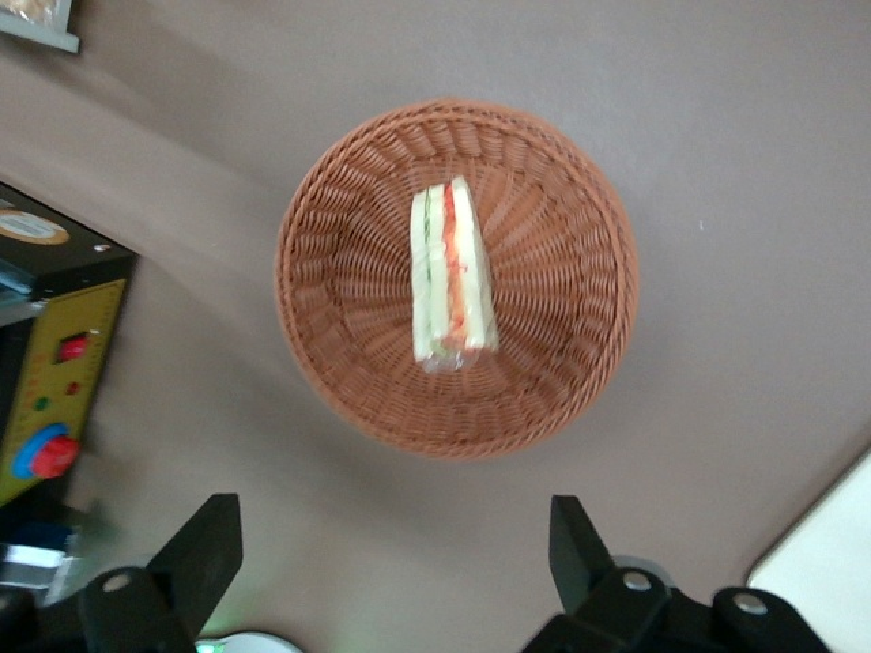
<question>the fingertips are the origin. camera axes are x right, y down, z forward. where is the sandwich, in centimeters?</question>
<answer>[2.0, -9.3, 21.4]</answer>
